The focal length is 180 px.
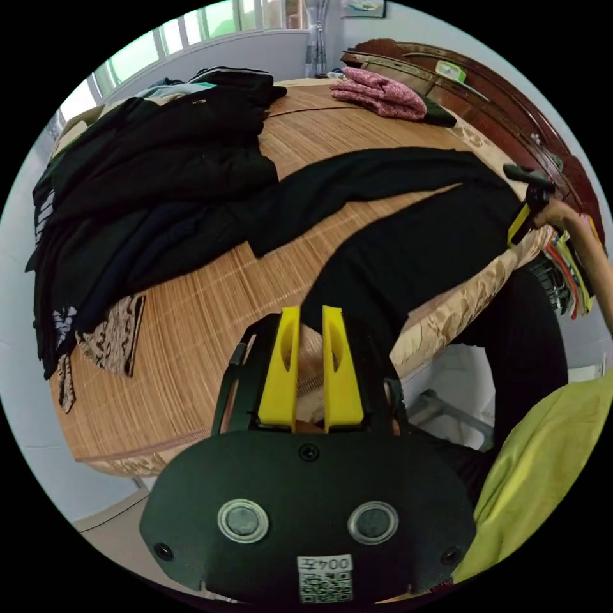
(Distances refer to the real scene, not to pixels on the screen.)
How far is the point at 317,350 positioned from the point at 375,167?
381 millimetres

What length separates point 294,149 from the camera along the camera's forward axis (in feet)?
1.042

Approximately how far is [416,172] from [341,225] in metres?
0.276

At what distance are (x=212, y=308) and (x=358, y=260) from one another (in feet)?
0.686

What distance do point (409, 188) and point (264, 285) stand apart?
1.126ft

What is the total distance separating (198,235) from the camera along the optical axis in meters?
0.231

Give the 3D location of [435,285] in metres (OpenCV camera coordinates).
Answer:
(0.186, -0.039, 0.225)

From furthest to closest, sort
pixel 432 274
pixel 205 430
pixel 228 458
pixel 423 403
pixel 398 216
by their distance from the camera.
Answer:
pixel 423 403 → pixel 398 216 → pixel 432 274 → pixel 205 430 → pixel 228 458

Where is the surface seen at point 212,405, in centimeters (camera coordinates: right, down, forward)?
(-12.2, 11.9, 19.3)

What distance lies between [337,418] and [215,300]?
0.737ft

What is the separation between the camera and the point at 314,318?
0.709ft

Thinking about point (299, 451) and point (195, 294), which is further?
point (195, 294)

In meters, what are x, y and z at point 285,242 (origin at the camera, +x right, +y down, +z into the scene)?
(-0.033, -0.100, 0.250)

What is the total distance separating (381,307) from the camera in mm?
218

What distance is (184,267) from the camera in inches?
9.02

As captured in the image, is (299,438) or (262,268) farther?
(262,268)

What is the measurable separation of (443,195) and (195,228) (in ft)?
1.596

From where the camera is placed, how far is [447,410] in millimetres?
505

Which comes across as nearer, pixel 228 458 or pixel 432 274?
pixel 228 458

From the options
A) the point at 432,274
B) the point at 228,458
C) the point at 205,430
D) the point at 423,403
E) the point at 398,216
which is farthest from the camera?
the point at 423,403

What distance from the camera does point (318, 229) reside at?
0.259 metres

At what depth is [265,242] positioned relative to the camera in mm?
243

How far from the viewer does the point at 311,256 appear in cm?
24.6
